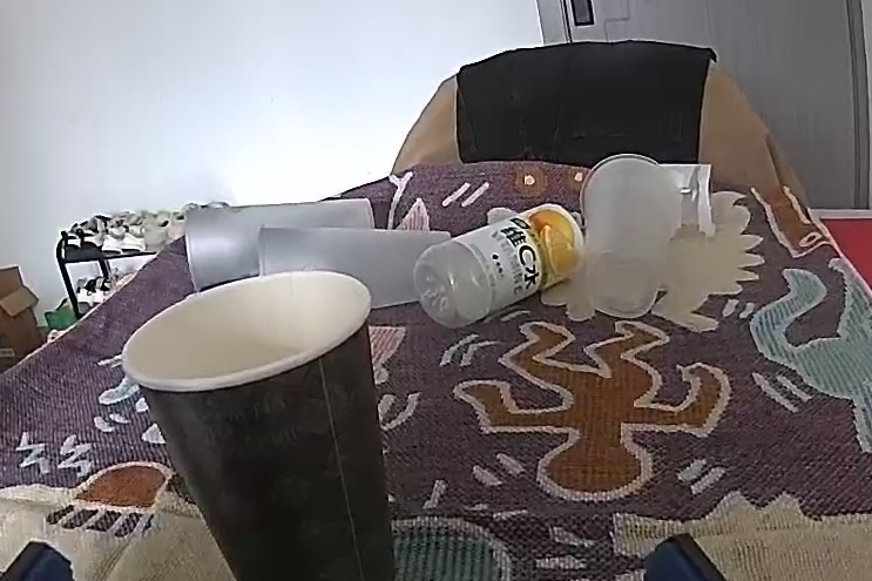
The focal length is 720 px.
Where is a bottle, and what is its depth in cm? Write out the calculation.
Location: (501, 251)
Edges: (483, 227), (516, 303)
Apparent size = √((516 - 483)² + (303 - 227)²) = 83 px
True size ≈ 6.1 cm
Distance = focal length · true size / apparent size = 720 · 6.1 / 83 = 52.9 cm
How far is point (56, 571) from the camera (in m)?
0.10
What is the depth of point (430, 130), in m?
0.88
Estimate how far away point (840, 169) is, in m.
1.61
